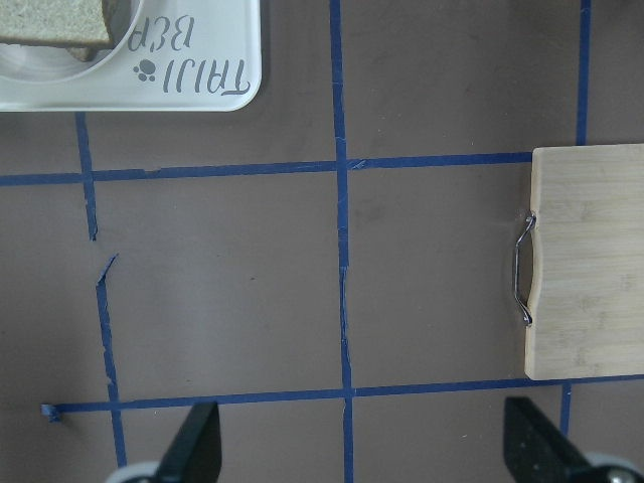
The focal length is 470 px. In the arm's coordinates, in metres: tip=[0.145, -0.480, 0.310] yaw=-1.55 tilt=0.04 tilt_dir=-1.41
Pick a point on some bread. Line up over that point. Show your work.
Bread: pixel (78, 24)
Where the gripper would land: (325, 266)
Offset right in the image ≈ -0.203 m
Offset up in the image ≈ 0.217 m
Image right, in the arm's axes = (cos(yaw), sin(yaw)) = (cos(-1.55), sin(-1.55)) = (0.021, -1.000)
Image up, in the arm's axes = (-sin(yaw), cos(yaw)) = (1.000, 0.021)
Move = offset right × image right + offset up × image up = -0.203 × (0.021, -1.000) + 0.217 × (1.000, 0.021) = (0.213, 0.208) m
Target = tip + move = (0.145, -0.480) + (0.213, 0.208) = (0.358, -0.272) m
Length of the move = √(0.213² + 0.208²) = 0.298 m
Already lined up (within 0.02 m)? 0.298 ≥ 0.02, so no
